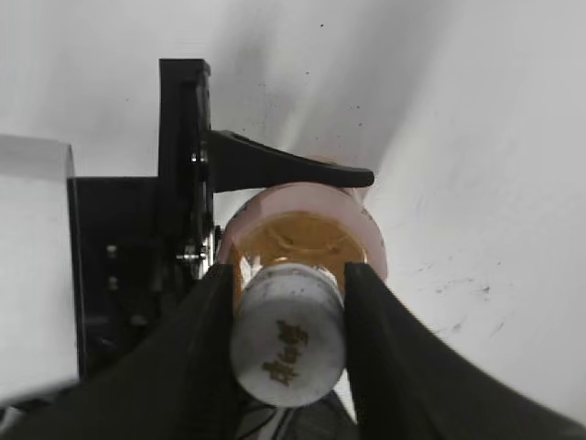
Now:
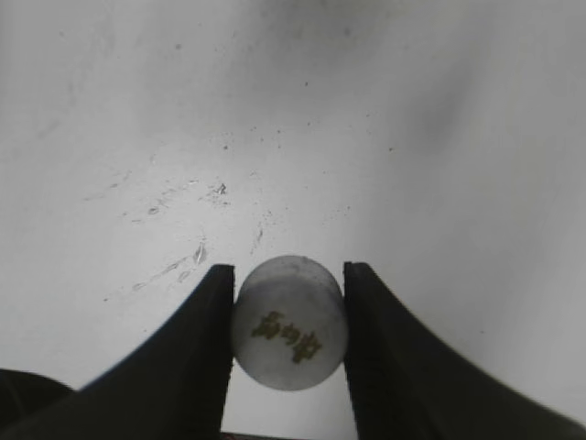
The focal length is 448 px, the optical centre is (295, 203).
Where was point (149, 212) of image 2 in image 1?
[438, 292]
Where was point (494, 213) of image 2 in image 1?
out of view
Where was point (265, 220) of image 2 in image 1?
[510, 317]
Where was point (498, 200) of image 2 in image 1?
out of view
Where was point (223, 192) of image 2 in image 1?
[489, 292]
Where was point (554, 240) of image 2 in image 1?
out of view
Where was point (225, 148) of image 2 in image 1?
[500, 265]
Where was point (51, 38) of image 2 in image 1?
[420, 180]
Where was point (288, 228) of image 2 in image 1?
[524, 326]
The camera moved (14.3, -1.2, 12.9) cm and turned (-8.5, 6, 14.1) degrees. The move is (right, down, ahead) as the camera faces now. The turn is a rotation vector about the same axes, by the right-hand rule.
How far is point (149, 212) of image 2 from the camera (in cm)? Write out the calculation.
Match in image 1: (438, 292)
Lens distortion: small
Corrected for the turn = (438, 292) rotated by (8.5, -6, -14.1) degrees = (395, 193)
Parallax in x = 395 - 149 = 246 px
Pixels from centre = 395 - 295 = 100 px
Depth = (focal length * move right - pixels from centre * move ahead) / parallax = (448 * 14.3 - 100 * 12.9) / 246 = (6406.4 - 1290) / 246 = 5116.4 / 246 = 20.8 cm
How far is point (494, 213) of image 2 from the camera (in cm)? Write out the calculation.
Match in image 1: out of view, so can't triangulate
Estimated depth ≈ 22.4 cm
